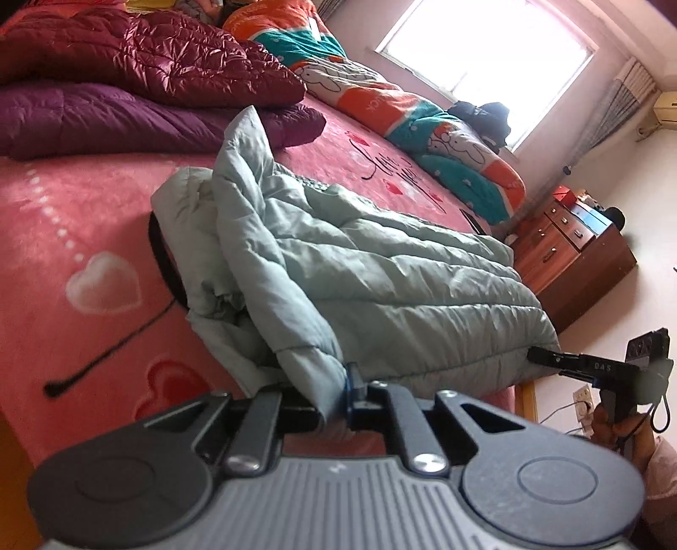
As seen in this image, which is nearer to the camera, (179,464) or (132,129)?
(179,464)

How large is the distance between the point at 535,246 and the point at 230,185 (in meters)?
2.007

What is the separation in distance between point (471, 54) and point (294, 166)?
2305 millimetres

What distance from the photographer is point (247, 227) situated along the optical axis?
0.415 feet

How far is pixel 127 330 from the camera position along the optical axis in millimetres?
160

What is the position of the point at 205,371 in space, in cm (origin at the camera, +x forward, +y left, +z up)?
(17.6, 8.0, -4.7)

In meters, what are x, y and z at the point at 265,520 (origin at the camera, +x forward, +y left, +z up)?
(0.042, 0.012, -0.038)

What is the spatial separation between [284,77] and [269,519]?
0.517 m

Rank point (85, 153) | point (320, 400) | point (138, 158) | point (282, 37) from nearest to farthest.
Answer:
point (320, 400)
point (85, 153)
point (138, 158)
point (282, 37)

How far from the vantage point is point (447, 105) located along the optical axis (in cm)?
195.0

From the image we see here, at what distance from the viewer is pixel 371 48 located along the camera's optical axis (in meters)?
1.872

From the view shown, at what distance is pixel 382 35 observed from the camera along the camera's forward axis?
178.9 cm

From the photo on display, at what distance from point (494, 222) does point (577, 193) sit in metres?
1.186

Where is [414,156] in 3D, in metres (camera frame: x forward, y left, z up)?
(1.011, -0.270, 0.486)

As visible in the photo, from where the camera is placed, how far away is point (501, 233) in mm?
2138

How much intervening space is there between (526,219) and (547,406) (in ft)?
4.847

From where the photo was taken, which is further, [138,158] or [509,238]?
[509,238]

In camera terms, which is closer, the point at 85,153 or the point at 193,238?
the point at 193,238

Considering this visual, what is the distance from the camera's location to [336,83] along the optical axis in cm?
91.9

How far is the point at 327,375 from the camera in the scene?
0.108 m

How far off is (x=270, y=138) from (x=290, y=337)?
39.1cm

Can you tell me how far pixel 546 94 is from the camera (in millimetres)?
1601

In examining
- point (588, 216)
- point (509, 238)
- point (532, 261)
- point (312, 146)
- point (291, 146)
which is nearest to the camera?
point (291, 146)
